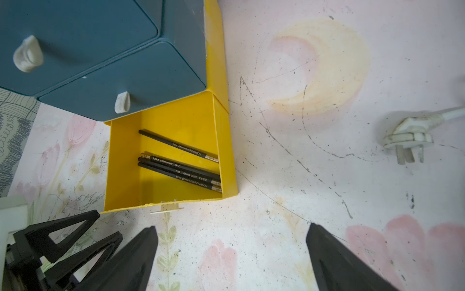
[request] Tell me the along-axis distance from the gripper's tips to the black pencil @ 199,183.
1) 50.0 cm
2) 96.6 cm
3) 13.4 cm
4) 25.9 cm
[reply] 3)
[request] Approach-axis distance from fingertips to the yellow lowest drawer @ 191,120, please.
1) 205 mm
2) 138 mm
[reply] 1)
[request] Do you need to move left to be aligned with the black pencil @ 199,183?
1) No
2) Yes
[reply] 2)
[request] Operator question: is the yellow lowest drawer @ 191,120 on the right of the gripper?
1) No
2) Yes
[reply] 1)
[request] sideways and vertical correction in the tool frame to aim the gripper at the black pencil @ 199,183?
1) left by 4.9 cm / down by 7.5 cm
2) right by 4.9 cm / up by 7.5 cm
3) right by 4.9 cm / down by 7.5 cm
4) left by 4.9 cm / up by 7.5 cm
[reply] 1)
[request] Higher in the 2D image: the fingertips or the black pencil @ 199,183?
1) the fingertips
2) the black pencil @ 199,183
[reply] 2)
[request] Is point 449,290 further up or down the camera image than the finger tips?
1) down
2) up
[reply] 1)
